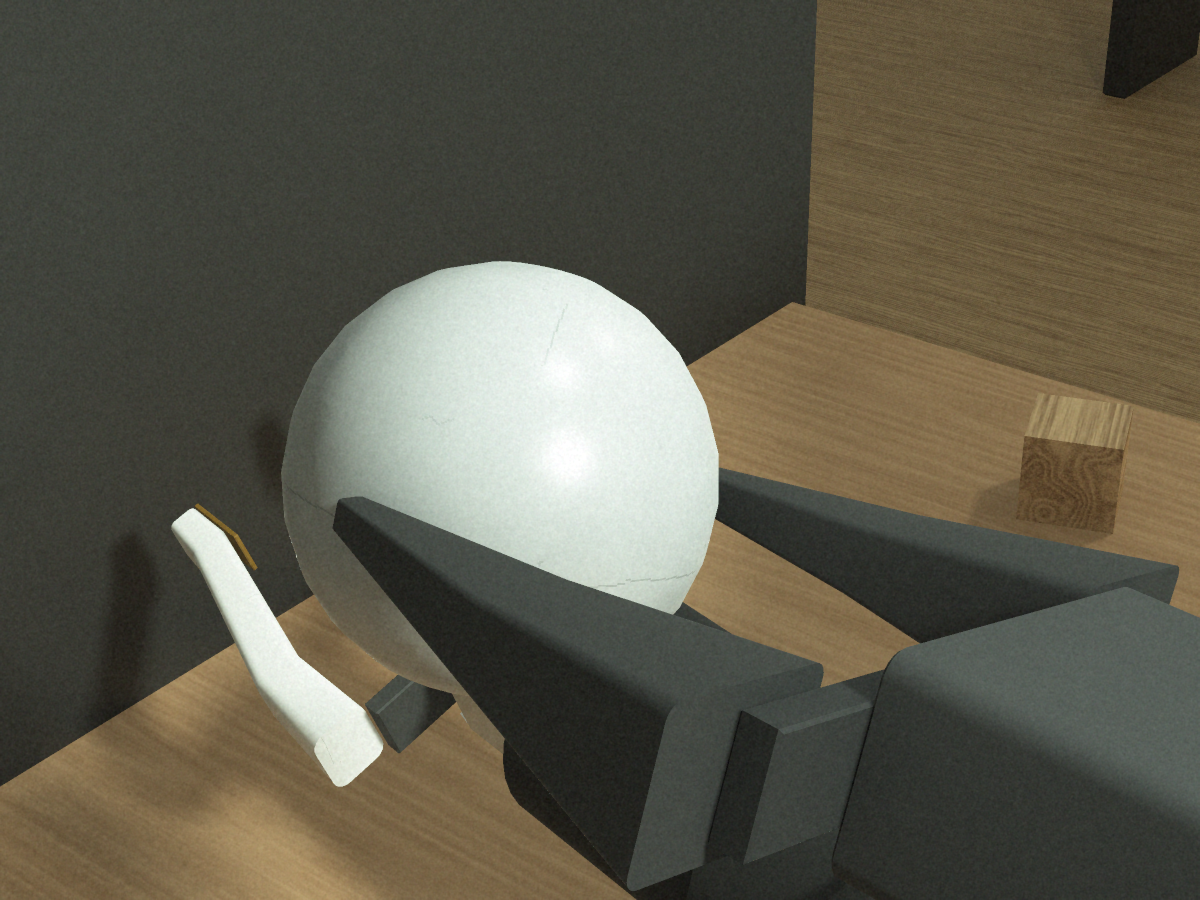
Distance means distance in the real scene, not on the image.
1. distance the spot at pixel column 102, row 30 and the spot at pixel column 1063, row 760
45.9 centimeters
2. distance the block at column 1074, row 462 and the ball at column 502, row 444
53.4 centimeters
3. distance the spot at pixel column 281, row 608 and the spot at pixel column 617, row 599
50.7 centimeters
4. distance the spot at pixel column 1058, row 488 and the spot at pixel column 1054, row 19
308.1 centimeters
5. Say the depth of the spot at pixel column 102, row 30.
59.7 centimeters
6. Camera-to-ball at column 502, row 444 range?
27.5 centimeters
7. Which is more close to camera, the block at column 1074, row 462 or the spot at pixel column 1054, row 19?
the block at column 1074, row 462
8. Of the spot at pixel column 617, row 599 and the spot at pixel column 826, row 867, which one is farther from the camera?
the spot at pixel column 826, row 867
